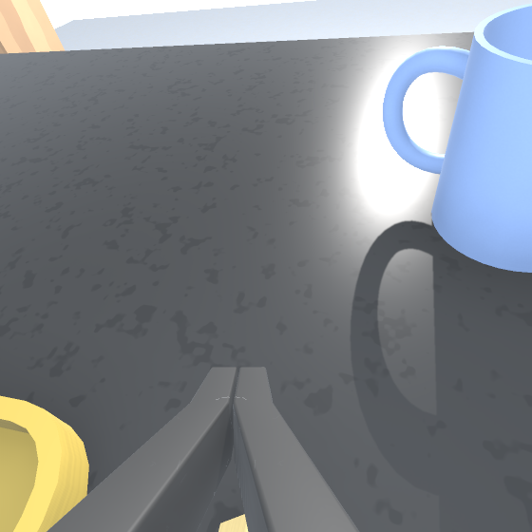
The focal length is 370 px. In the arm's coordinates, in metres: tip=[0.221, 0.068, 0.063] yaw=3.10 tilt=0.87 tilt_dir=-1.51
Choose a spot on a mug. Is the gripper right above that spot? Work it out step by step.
Mug: pixel (479, 141)
Going straight down, the gripper lands at: (254, 426)
Offset right in the image ~ 0.095 m
Offset up in the image ~ 0.083 m
Image right, in the arm's axes = (cos(yaw), sin(yaw)) = (cos(3.10), sin(3.10)) = (-0.999, 0.042)
Image up, in the arm's axes = (-sin(yaw), cos(yaw)) = (-0.042, -0.999)
Move = offset right * image right + offset up * image up = 0.095 * (-0.999, 0.042) + 0.083 * (-0.042, -0.999) = (-0.098, -0.079) m
New position = tip + move = (0.221, 0.068) + (-0.098, -0.079) = (0.123, -0.011) m
Distance to move = sqrt((-0.098)**2 + (-0.079)**2) = 0.126 m
Lined up (within 0.02 m)? 0.126 >= 0.02, so no
